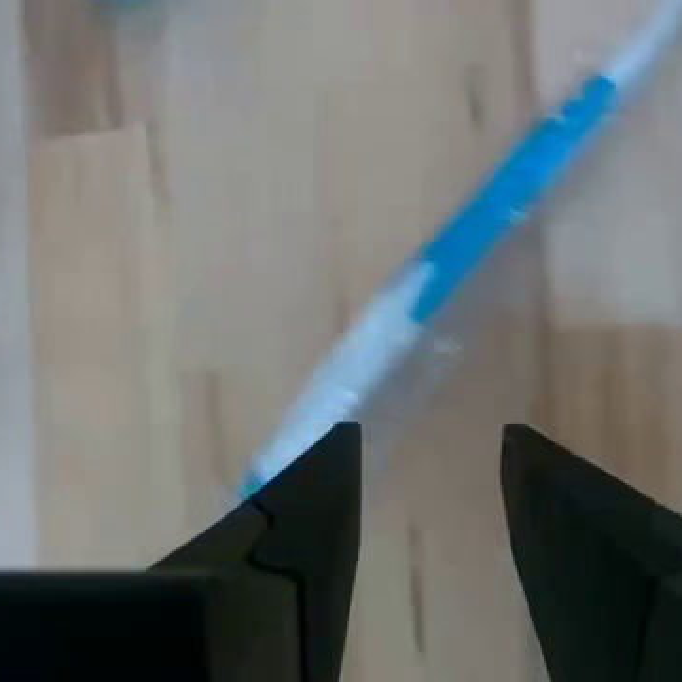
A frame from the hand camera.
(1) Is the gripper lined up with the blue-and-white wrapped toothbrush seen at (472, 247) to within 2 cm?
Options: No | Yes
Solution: No
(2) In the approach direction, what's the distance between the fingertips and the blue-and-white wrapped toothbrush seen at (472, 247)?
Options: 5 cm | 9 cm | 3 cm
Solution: 3 cm
